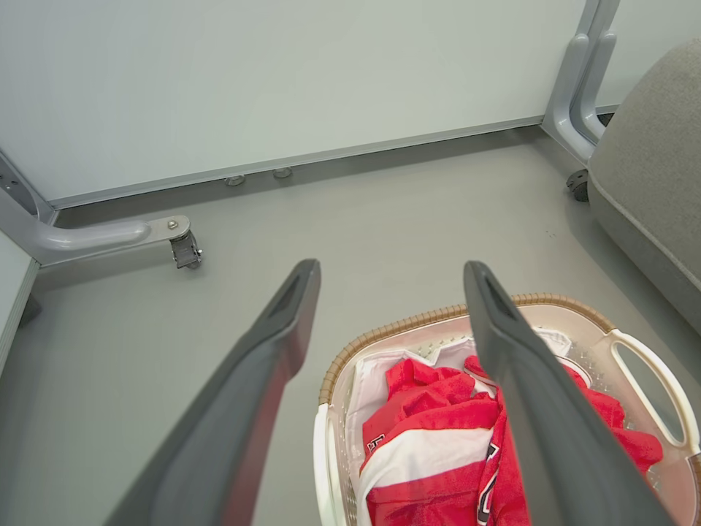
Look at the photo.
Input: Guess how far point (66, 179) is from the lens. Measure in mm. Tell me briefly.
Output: About 581 mm from the camera.
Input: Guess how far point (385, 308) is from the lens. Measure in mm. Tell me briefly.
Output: About 529 mm from the camera.
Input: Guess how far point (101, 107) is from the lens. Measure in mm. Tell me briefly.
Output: About 513 mm from the camera.
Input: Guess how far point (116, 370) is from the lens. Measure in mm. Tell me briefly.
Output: About 503 mm from the camera.
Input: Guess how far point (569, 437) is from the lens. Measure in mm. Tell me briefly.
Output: About 59 mm from the camera.
